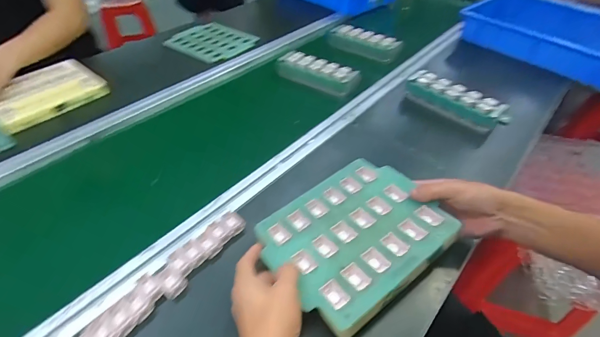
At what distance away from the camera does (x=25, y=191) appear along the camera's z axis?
18.27 inches

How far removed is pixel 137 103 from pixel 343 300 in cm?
60.4

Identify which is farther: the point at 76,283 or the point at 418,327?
the point at 76,283

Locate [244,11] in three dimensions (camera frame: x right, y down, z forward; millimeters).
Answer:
(-224, -639, 1320)

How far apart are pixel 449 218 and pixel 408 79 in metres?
0.392

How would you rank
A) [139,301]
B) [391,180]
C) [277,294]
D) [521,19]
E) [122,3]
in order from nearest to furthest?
1. [277,294]
2. [139,301]
3. [391,180]
4. [521,19]
5. [122,3]

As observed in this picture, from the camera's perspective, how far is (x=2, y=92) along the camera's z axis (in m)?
0.678

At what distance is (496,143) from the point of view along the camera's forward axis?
25.80 inches

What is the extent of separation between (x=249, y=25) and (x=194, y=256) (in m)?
1.194

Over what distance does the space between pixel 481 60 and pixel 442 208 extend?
64.0 cm

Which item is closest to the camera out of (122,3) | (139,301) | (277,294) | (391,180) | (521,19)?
(277,294)

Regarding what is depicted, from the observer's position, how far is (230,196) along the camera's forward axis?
513 millimetres

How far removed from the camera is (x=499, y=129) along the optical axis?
65.6 centimetres

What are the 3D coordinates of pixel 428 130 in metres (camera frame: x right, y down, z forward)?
(0.269, -0.080, 0.680)

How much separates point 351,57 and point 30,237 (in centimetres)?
80.7

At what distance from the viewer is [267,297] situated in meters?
0.327

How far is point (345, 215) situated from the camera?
1.401 feet

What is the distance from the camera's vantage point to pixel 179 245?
17.52 inches

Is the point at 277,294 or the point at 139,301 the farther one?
the point at 139,301

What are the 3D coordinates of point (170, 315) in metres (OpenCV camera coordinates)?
(-0.155, 0.176, 0.389)

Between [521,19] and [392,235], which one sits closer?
[392,235]

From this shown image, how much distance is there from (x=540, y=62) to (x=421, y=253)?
2.516 ft

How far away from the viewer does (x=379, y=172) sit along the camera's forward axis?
0.483 meters
